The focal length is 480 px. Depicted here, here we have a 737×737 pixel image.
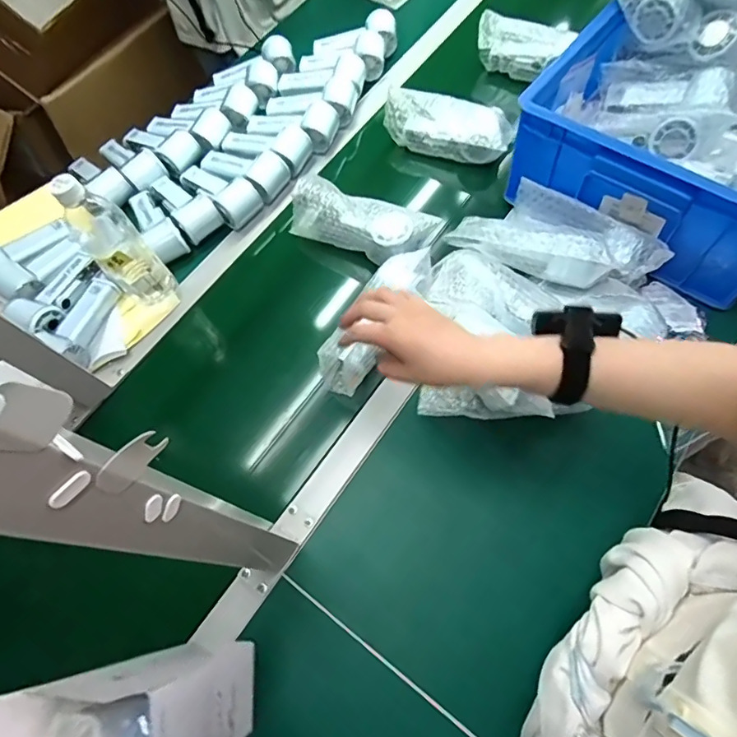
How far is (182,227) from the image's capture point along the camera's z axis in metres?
0.71

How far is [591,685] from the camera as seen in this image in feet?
1.19

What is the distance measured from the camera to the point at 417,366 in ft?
1.31

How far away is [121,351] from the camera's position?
65.9 centimetres

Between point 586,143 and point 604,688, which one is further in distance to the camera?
point 586,143

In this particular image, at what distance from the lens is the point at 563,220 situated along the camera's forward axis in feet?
2.01

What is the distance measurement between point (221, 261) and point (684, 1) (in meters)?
0.70

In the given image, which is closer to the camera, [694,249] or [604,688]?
[604,688]

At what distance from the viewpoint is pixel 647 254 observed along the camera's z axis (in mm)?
585

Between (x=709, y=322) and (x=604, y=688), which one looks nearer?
(x=604, y=688)

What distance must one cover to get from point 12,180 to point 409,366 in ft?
3.88

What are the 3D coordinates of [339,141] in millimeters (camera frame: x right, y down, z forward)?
(-50, -387, 814)

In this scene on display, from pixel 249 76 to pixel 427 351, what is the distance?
0.71 m

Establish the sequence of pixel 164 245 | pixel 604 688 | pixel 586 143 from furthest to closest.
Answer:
pixel 164 245 → pixel 586 143 → pixel 604 688

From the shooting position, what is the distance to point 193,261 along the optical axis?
0.75 metres

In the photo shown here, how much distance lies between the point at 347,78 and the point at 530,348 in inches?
25.42

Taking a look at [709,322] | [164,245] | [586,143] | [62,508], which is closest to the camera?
[62,508]

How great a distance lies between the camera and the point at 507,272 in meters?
0.60

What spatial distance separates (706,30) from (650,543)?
624mm

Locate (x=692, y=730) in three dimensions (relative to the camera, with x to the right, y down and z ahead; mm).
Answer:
(142, 159, 210)

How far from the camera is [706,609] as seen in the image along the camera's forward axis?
0.35 metres

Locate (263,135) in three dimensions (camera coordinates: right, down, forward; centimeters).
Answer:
(-17.4, -38.7, 79.3)

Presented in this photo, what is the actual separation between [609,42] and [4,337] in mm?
849
